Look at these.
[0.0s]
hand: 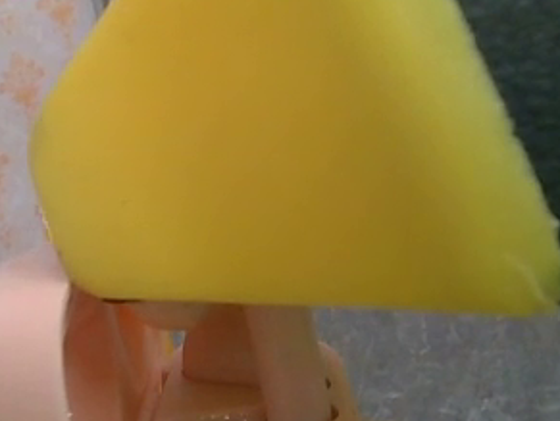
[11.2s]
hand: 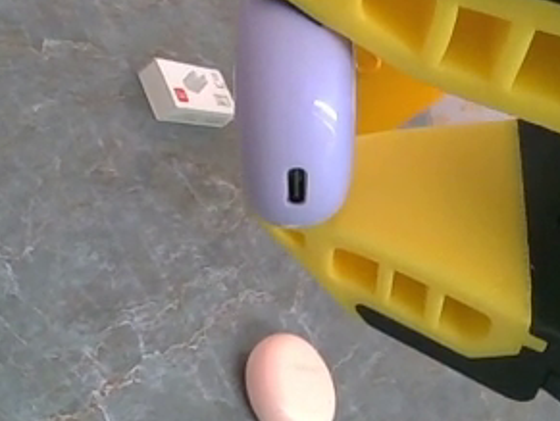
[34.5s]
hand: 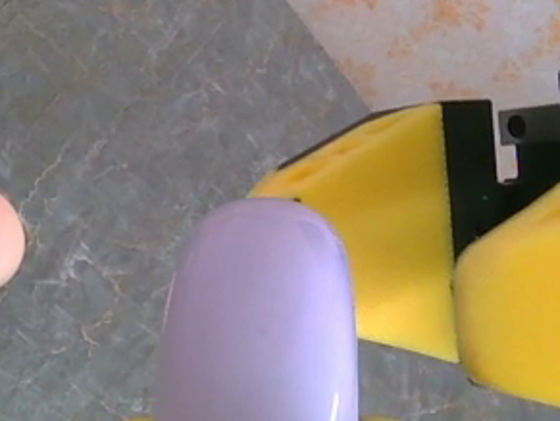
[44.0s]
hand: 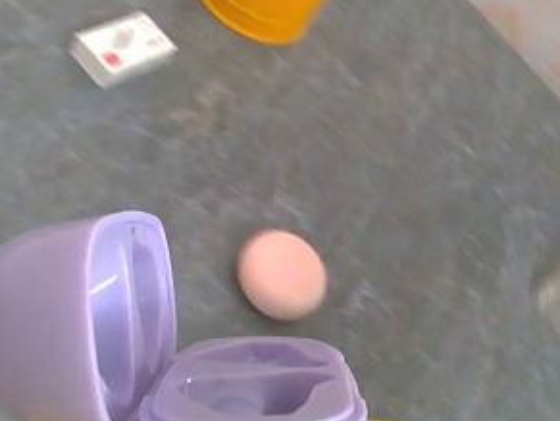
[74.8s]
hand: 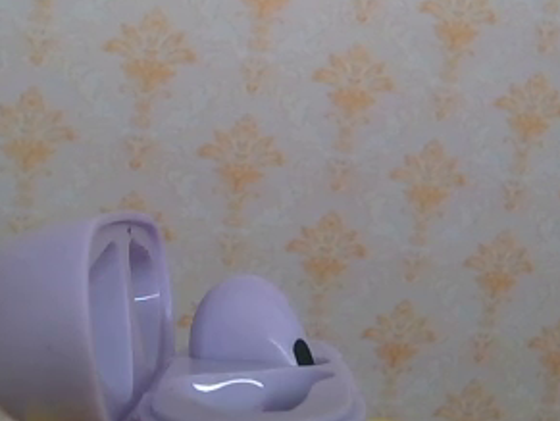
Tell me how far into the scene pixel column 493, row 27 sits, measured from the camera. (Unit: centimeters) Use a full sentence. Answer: Pixel column 493, row 27 is at a depth of 55.3 cm.
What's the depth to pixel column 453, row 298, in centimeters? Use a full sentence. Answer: Measured from the camera, pixel column 453, row 298 is 59.3 cm away.
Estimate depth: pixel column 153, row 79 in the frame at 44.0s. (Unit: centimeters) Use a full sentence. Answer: The photo places pixel column 153, row 79 in the frame at 44.0s at a depth of 45.5 cm.
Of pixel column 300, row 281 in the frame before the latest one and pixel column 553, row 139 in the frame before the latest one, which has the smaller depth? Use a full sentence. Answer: Between pixel column 553, row 139 in the frame before the latest one and pixel column 300, row 281 in the frame before the latest one, the nearer to the camera turns out to be pixel column 300, row 281 in the frame before the latest one.
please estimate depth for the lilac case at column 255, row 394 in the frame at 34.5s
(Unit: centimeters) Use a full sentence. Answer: From the lens, the lilac case at column 255, row 394 in the frame at 34.5s is about 6.7 cm away.
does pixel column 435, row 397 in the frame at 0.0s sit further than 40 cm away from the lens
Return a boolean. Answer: true
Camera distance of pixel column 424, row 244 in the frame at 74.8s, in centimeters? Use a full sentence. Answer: The distance between the camera and pixel column 424, row 244 in the frame at 74.8s comes out to 57.7 cm.
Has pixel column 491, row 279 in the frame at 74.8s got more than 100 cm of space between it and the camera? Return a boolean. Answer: false
